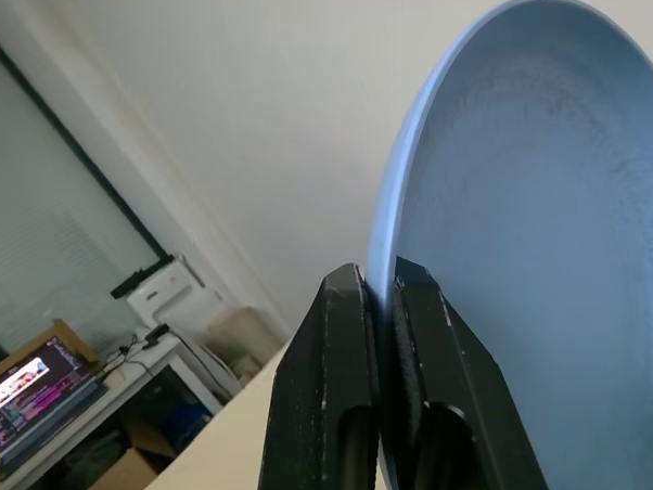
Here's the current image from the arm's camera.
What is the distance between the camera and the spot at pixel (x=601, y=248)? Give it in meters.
0.169
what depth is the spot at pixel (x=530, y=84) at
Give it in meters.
0.143
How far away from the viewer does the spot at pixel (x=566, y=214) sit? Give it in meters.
0.159
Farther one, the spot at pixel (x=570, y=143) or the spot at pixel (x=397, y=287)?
spot at pixel (x=570, y=143)
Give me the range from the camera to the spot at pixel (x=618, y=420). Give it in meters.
0.154
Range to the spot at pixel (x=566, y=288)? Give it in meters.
0.156
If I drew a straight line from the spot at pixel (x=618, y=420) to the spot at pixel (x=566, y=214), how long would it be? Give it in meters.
0.077
